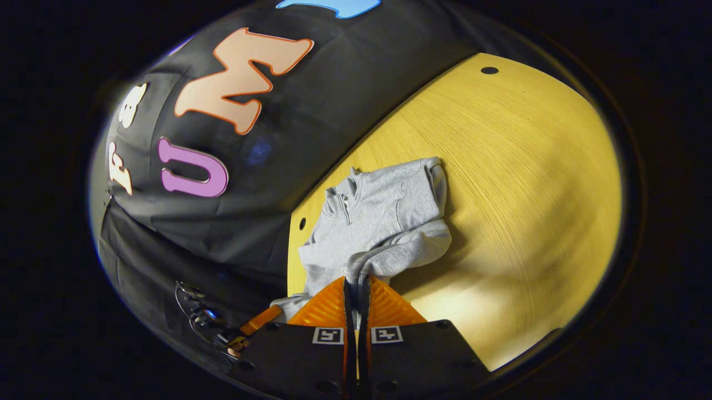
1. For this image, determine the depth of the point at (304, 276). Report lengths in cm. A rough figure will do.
53 cm
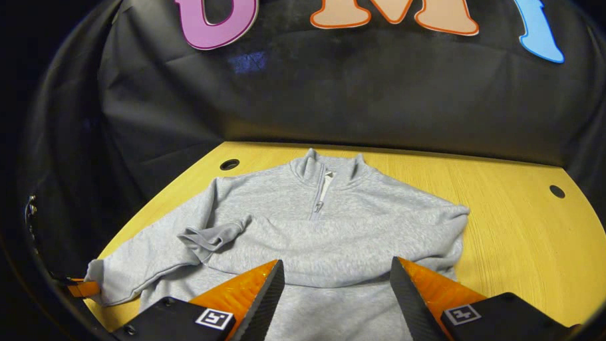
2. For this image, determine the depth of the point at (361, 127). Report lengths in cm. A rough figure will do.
49 cm
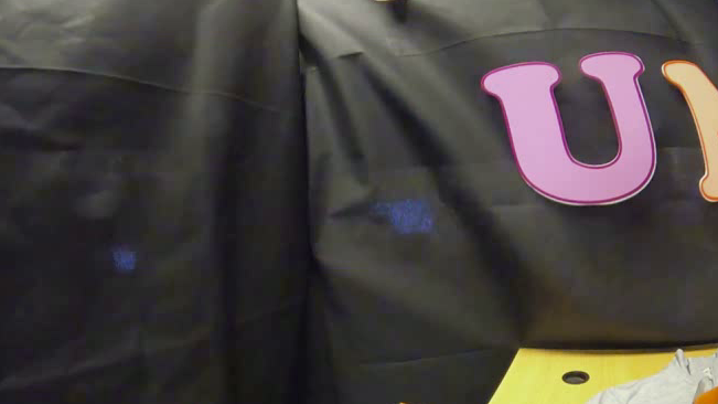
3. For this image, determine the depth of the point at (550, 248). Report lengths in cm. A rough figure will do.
58 cm
